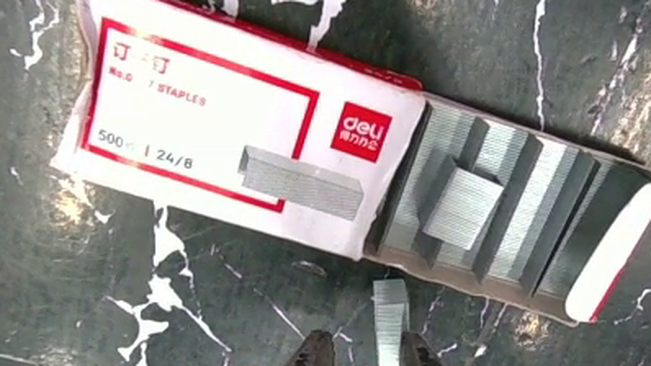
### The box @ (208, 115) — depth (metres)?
Roughly 0.126 m.

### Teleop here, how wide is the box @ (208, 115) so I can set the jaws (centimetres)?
I'd say 3.9 cm.

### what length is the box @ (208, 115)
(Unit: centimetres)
Estimated 12.1 cm.

